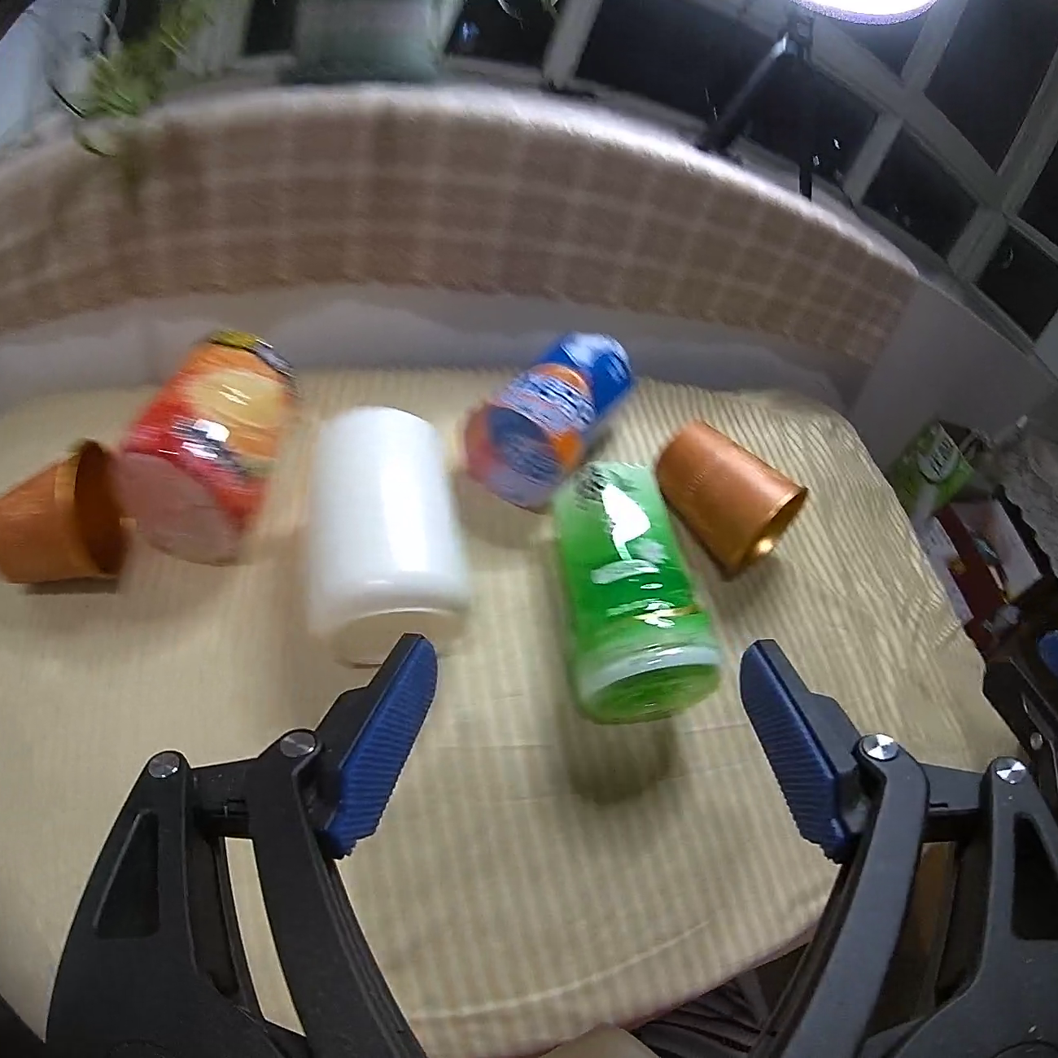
Does `assert z(the blue cup seen at (548, 420)) <= z(the orange-red printed cup seen at (207, 456))` pass, with z the distance along the camera's optical axis? no
Turned a quarter turn counterclockwise, would the green cup seen at (630, 595) sit above the orange-red printed cup seen at (207, 456) in the picture? yes
If things can only be pushed rightward in the camera's view, which of the green cup seen at (630, 595) or the orange-red printed cup seen at (207, 456) should be pushed to widen the gap between them? the green cup
Suppose a cable pulls the blue cup seen at (548, 420) and the orange-red printed cup seen at (207, 456) toward the lens at the same speed. Does the orange-red printed cup seen at (207, 456) arrive first? yes
